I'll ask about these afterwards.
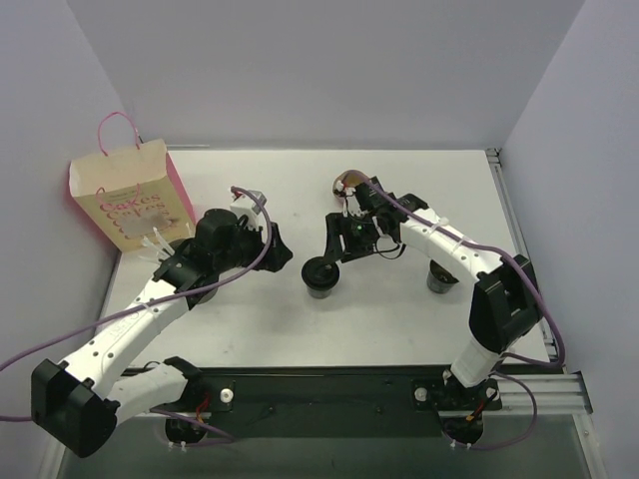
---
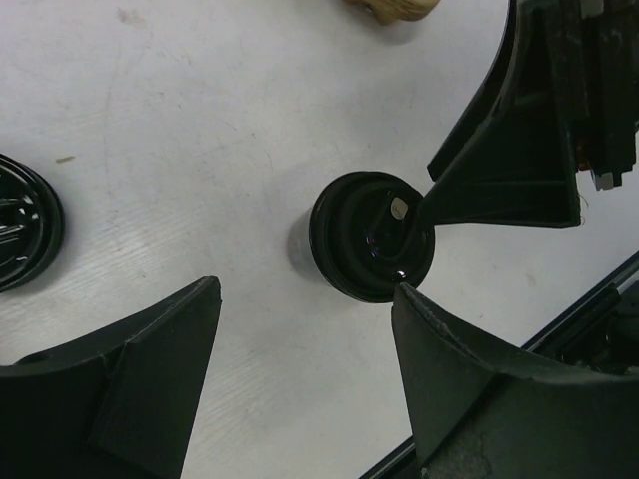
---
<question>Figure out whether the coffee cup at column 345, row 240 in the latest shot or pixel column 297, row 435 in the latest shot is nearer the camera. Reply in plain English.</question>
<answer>The coffee cup at column 345, row 240 in the latest shot, by the look of it.</answer>
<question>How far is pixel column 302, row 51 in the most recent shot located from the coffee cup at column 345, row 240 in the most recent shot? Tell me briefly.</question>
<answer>I get 22.1cm.</answer>
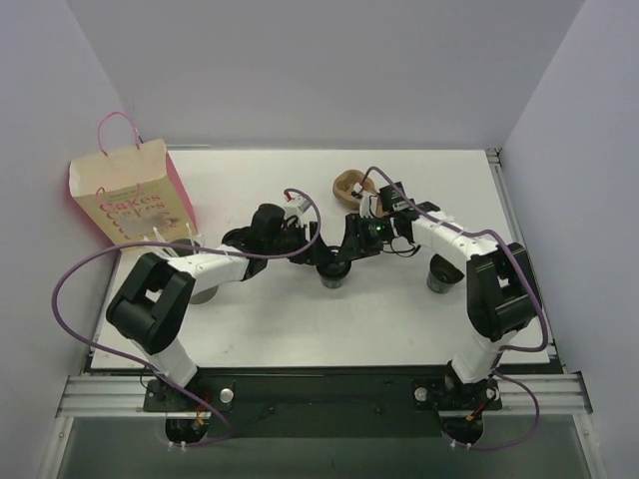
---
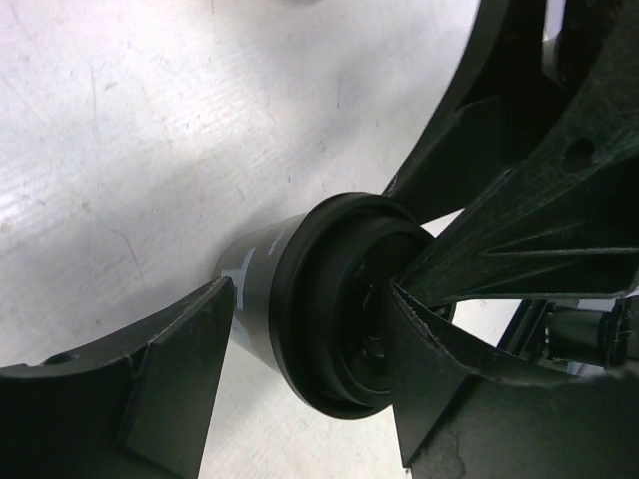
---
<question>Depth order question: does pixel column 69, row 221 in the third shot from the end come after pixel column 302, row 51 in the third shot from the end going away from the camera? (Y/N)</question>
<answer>N</answer>
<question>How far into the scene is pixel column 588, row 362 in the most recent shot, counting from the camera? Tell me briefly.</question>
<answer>40.8cm or so.</answer>
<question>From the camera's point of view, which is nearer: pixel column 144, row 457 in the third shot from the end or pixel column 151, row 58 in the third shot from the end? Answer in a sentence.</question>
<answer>It looks like pixel column 144, row 457 in the third shot from the end is nearer.</answer>
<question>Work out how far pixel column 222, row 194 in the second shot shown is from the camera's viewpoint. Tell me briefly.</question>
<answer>Approximately 32.9cm.</answer>
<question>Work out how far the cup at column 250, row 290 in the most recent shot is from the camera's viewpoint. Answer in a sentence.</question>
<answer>The camera is 15.5cm from the cup at column 250, row 290 in the most recent shot.</answer>
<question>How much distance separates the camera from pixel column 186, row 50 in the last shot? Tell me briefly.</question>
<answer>Somewhere near 20.9cm.</answer>
